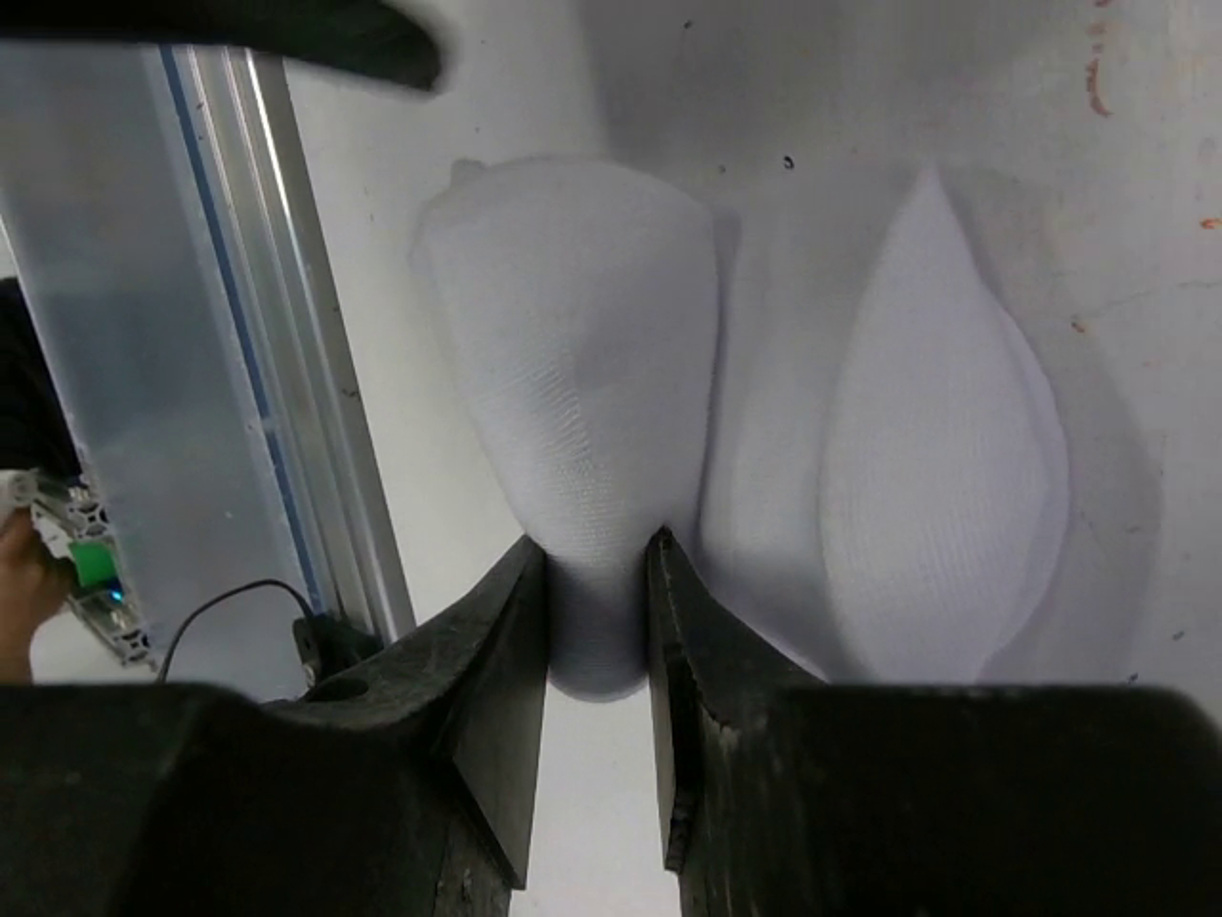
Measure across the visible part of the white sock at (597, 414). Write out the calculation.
Physical span ≈ 4.3 cm
Edge pixels: (485, 453), (712, 375)
Span in pixels = √((712 - 485)² + (453 - 375)²) = 240 px
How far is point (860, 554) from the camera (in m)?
0.12
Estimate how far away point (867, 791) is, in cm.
3.1
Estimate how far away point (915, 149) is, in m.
0.11
